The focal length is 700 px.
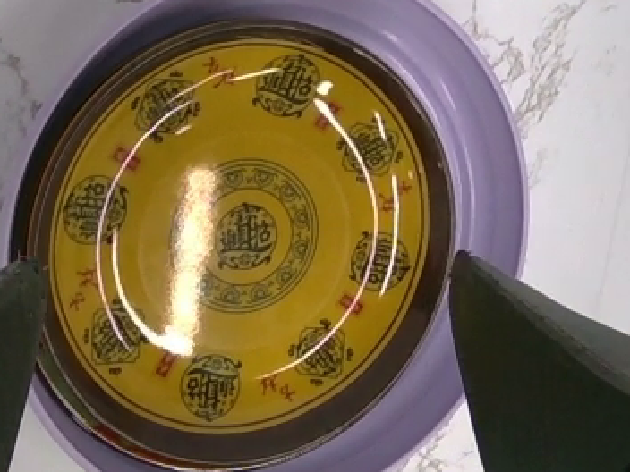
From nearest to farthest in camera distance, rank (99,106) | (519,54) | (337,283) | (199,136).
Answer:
(99,106), (199,136), (337,283), (519,54)

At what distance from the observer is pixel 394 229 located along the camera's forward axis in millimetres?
265

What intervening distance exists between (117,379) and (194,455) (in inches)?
1.56

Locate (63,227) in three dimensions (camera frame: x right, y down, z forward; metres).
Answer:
(-0.077, -0.002, 0.208)

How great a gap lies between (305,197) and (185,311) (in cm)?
5.8

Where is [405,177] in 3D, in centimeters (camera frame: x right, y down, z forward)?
(3.2, -2.1, 25.9)

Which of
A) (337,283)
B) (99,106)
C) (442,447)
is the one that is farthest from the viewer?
(442,447)

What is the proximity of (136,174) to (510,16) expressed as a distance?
17.4 cm

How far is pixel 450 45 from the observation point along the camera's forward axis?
0.256 m

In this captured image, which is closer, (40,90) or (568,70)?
(40,90)

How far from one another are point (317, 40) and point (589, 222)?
0.594 ft

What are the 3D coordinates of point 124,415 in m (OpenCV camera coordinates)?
(-0.063, 0.060, 0.232)

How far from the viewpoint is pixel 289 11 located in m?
0.232

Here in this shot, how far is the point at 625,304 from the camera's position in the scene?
367 mm

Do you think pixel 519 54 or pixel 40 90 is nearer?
pixel 40 90

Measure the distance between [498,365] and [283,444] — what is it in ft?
0.508

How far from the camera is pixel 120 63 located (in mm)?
206

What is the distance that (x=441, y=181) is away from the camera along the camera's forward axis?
0.263 metres

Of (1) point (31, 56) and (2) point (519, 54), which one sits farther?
(2) point (519, 54)

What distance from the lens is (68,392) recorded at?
220 millimetres

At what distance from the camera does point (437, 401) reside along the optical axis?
291mm

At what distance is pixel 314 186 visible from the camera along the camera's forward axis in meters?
0.250

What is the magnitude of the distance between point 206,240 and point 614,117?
0.209 m
